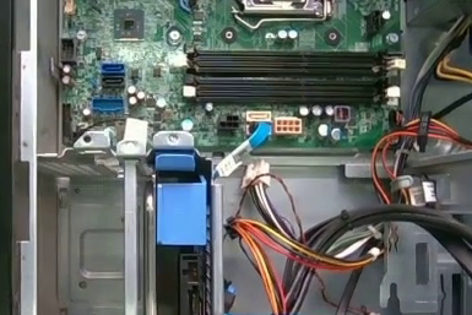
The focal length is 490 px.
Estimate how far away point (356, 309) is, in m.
0.361
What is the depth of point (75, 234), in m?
0.360
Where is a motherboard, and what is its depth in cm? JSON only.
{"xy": [270, 12], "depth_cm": 34.7}
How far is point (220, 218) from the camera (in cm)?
21.8
